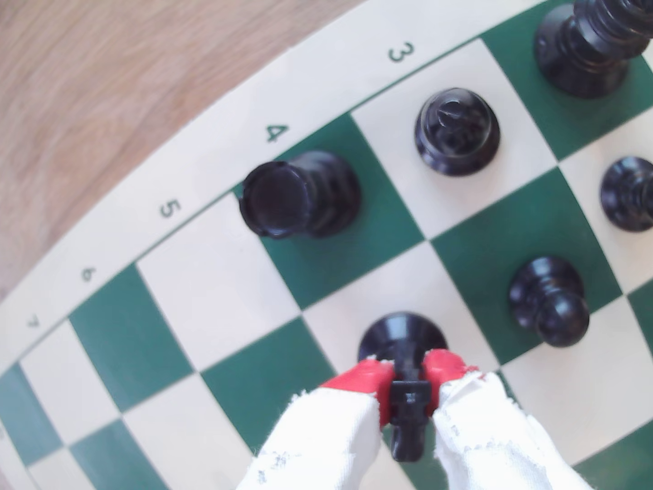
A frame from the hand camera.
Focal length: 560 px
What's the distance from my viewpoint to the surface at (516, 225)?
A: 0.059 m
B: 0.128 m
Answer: B: 0.128 m
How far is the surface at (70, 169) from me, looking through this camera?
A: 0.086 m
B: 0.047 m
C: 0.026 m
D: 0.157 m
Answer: D: 0.157 m
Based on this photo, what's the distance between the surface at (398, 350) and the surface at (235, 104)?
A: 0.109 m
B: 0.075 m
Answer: B: 0.075 m
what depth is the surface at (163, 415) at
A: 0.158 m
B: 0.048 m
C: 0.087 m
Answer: A: 0.158 m
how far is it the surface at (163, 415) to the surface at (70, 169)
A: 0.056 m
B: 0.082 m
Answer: B: 0.082 m
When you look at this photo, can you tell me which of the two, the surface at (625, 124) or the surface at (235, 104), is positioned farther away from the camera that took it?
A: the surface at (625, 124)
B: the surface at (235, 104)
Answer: B: the surface at (235, 104)
